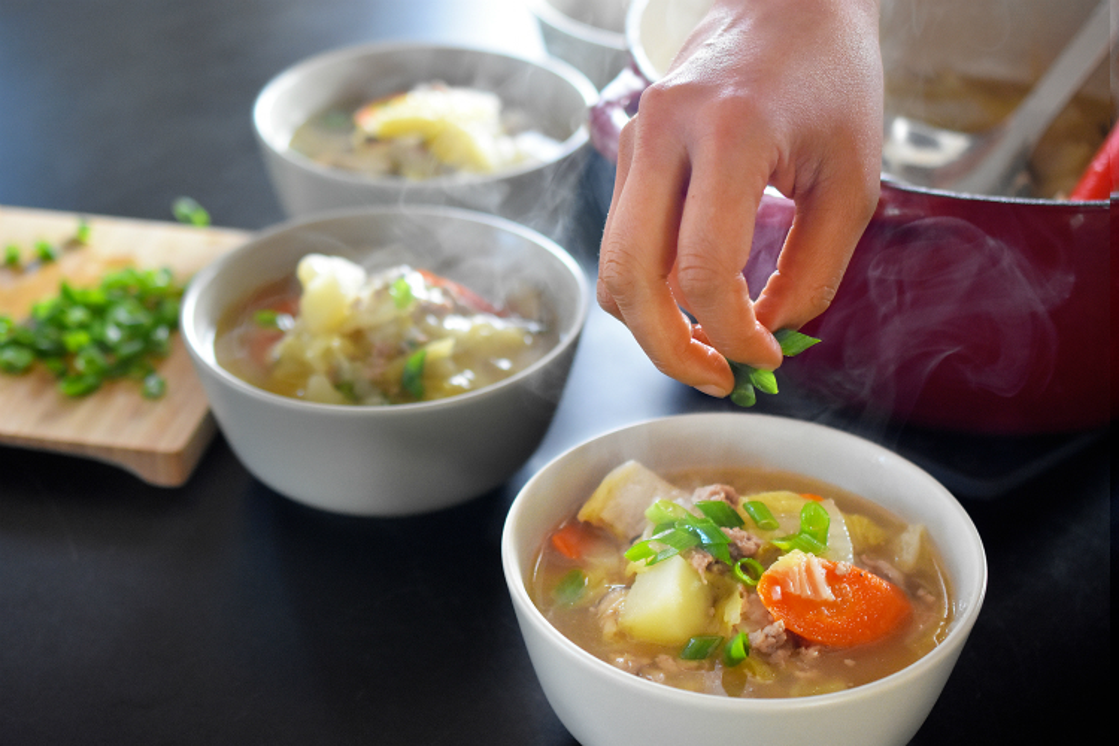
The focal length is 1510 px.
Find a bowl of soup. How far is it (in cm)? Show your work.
Pixel: (387, 352)
Endpoints: (199, 370), (578, 334)
Size in pixels = √((578 − 199)² + (370 − 334)²) = 381 px
True size ≈ 14.0 cm
Depth = focal length × true size / size in pixels = 1510 × 14.0 / 381 = 55.5 cm
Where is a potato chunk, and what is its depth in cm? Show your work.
Pixel: (627, 500)
Endpoints: (579, 519), (667, 482)
Size in pixels = √((667 − 579)² + (519 − 482)²) = 95 px
True size ≈ 3.0 cm
Depth = focal length × true size / size in pixels = 1510 × 3.0 / 95 = 47.7 cm
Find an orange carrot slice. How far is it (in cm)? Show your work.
Pixel: (831, 600)
Endpoints: (758, 582), (907, 618)
Size in pixels = √((907 − 758)² + (618 − 582)²) = 153 px
True size ≈ 4.4 cm
Depth = focal length × true size / size in pixels = 1510 × 4.4 / 153 = 43.4 cm
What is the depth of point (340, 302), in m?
0.555
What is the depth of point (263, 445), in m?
0.512
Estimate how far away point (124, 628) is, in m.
0.497
